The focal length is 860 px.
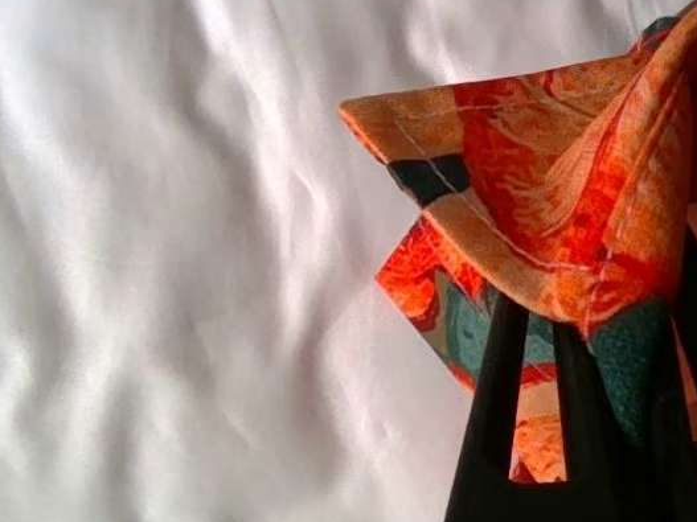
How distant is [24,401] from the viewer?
27.5cm

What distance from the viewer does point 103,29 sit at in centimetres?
26.4

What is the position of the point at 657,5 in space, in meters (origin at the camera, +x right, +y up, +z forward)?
(0.099, 0.083, 0.263)

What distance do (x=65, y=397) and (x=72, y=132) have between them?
0.078 m

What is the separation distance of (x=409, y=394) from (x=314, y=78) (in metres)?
0.103

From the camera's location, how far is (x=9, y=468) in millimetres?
277

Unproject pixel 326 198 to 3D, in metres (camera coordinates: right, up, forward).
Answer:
(-0.006, 0.019, 0.270)

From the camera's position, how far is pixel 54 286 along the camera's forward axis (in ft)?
0.890

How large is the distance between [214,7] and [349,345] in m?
0.109

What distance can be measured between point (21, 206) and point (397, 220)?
0.108 metres

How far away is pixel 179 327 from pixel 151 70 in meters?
0.076

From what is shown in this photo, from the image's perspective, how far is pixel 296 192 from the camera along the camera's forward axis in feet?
0.886

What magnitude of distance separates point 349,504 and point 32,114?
151 mm

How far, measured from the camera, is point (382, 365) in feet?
0.910

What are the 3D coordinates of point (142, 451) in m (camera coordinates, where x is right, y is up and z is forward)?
(-0.061, -0.058, 0.278)

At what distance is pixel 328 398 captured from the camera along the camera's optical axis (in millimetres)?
278

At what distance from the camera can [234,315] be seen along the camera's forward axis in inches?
10.79

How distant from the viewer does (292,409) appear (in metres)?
0.278
